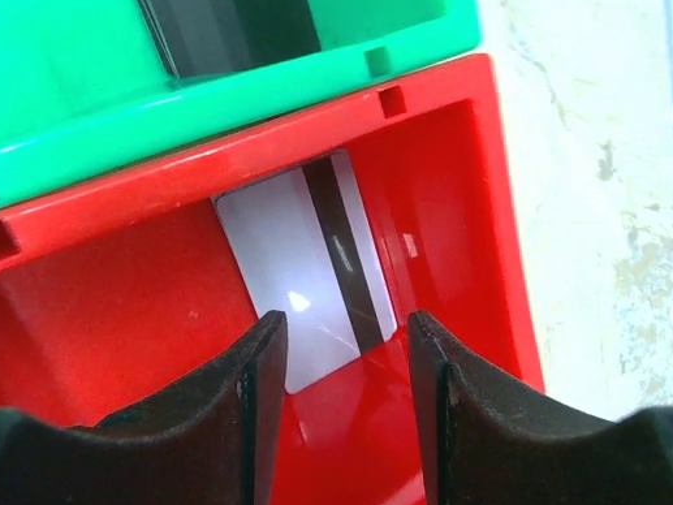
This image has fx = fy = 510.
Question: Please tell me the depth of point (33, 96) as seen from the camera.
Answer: 0.157 metres

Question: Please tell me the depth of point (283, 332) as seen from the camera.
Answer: 0.133 metres

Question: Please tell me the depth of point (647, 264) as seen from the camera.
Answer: 0.325 metres

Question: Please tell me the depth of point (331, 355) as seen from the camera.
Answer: 0.215 metres

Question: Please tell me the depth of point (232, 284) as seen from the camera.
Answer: 0.192 metres

